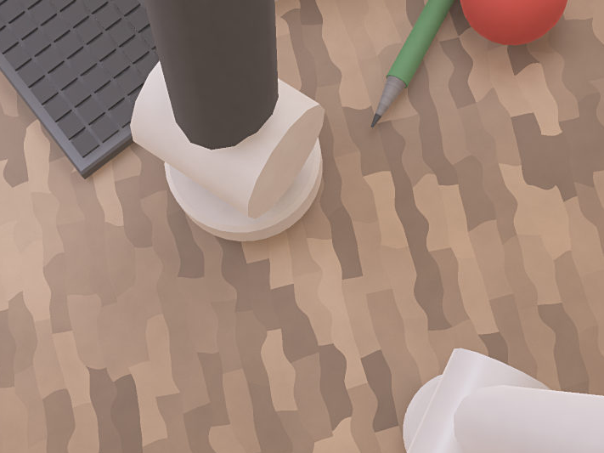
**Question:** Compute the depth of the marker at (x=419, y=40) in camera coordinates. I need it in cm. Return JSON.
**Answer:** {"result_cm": 71.2}

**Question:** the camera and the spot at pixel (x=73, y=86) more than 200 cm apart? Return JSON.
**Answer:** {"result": false}

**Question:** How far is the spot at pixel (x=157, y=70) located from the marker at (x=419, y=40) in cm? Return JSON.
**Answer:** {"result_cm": 22.4}

